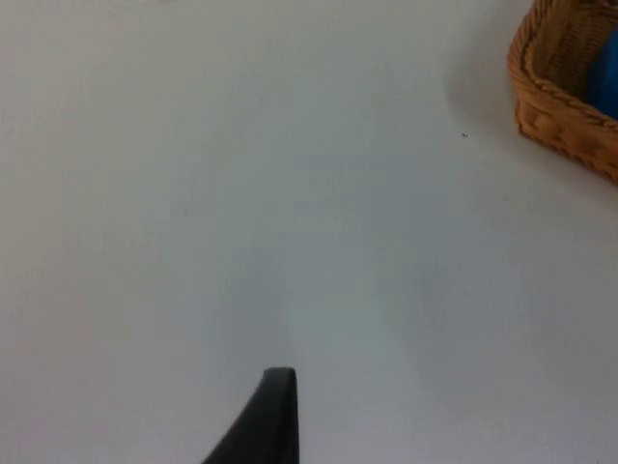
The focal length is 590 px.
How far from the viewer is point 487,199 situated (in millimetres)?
430

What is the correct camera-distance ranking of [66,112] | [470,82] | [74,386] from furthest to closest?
1. [470,82]
2. [66,112]
3. [74,386]

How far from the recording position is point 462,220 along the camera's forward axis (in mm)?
421

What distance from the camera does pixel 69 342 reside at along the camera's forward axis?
0.36 meters

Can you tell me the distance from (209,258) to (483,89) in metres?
0.26

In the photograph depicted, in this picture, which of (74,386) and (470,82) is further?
(470,82)

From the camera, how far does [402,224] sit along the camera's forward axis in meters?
0.42

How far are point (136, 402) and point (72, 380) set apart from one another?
41 mm

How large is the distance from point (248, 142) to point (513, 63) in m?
0.19

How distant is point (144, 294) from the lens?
0.38 metres

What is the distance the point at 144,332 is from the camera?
1.217ft

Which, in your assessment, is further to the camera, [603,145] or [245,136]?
[245,136]

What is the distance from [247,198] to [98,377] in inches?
5.91

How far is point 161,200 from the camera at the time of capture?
40.9cm

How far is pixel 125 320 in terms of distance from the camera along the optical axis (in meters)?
0.37

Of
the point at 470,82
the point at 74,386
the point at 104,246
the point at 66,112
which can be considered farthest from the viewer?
the point at 470,82

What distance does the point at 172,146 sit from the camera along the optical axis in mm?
428

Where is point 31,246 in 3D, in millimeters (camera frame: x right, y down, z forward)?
(-183, 2, 388)

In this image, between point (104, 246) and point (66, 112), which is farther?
point (66, 112)

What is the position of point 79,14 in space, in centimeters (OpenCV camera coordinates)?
(-18.3, -18.0, 47.0)

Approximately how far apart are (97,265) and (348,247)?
0.17 metres

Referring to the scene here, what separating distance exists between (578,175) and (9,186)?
1.329ft

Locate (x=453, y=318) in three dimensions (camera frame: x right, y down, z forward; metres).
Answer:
(0.092, 0.050, 0.391)
